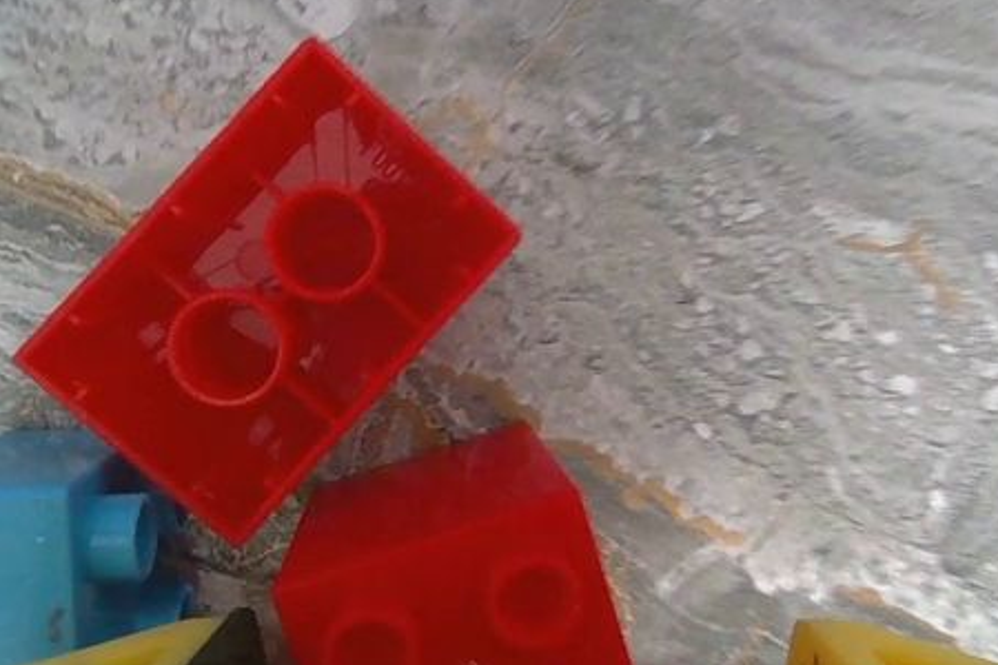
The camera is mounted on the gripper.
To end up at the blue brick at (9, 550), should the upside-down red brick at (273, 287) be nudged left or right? left
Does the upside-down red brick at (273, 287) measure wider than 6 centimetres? nope
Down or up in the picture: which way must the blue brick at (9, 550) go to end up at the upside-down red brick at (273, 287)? up
